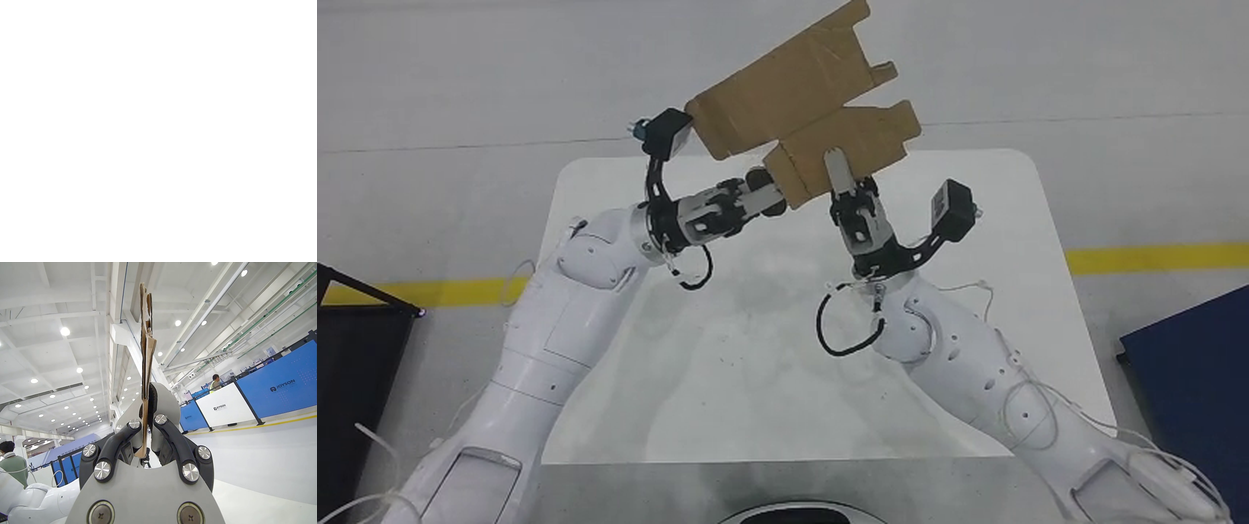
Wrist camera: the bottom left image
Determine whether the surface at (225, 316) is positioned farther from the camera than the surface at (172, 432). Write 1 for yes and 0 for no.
1
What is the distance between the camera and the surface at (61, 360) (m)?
About 4.23 meters from the camera.
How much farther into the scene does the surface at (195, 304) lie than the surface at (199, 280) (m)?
0.68 meters.
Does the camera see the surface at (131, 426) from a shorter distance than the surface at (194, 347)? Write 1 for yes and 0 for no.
1
